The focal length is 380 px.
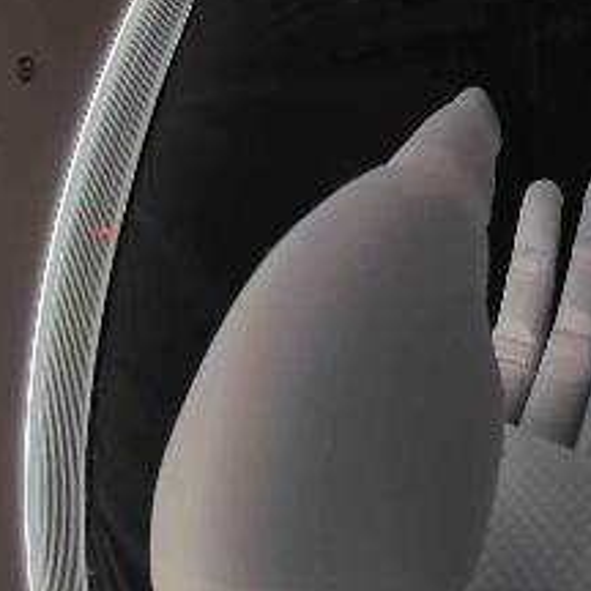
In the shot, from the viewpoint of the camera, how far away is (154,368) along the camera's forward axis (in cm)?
98.9

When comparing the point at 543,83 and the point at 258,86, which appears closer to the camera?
the point at 543,83

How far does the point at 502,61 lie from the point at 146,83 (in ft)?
4.069

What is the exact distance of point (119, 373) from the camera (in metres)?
1.121

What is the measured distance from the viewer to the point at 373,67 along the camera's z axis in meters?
0.691

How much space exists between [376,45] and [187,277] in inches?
24.92

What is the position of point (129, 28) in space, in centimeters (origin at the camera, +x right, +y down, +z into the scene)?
(-65.9, -73.1, 120.9)

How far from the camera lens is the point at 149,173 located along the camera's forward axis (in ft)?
4.043

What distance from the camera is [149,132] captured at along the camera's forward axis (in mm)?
1314

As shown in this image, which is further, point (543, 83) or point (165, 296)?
point (165, 296)

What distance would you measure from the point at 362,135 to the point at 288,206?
0.193 meters

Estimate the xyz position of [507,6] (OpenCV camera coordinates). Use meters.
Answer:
(0.361, -0.429, 0.513)

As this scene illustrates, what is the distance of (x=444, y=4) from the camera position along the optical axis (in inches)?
23.77

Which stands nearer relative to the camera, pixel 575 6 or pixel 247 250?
pixel 575 6

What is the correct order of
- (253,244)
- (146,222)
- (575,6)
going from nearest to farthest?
(575,6), (253,244), (146,222)

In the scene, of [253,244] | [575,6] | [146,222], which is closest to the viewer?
[575,6]

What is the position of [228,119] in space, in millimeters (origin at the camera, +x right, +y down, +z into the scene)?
(-198, -374, 988)

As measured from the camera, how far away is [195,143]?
1074 millimetres

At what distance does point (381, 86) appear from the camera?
0.669m

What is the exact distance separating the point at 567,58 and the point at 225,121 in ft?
2.771

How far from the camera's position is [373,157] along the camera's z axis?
0.652 m

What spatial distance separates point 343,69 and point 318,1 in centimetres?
25.0

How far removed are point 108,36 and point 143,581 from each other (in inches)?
52.49
